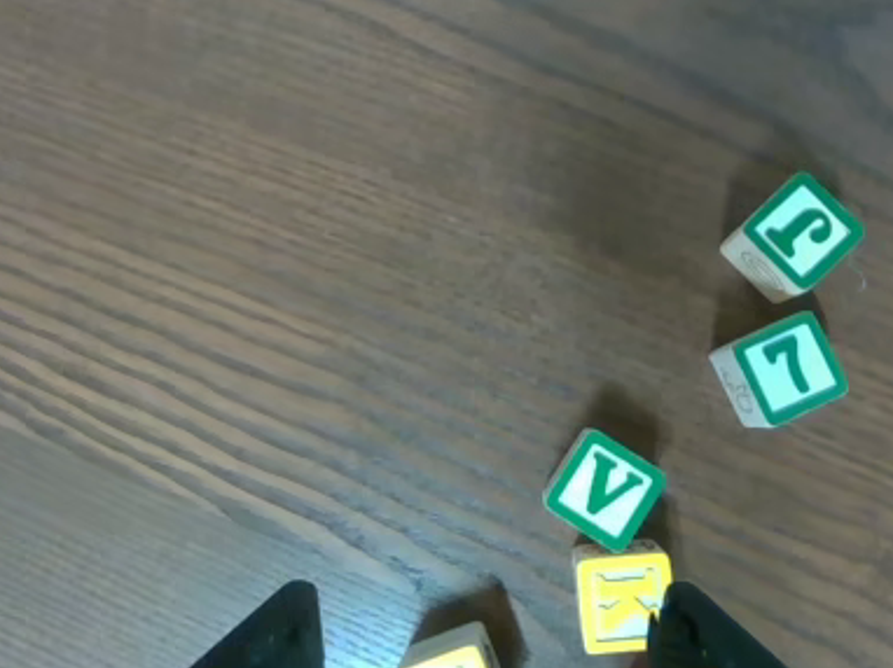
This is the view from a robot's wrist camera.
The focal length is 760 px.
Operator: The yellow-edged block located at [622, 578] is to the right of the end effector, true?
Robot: Yes
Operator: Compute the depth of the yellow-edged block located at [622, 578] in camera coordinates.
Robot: Its depth is about 244 millimeters.
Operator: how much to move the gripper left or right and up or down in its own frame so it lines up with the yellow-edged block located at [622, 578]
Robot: You'd move 47 millimeters to the right and 99 millimeters down.
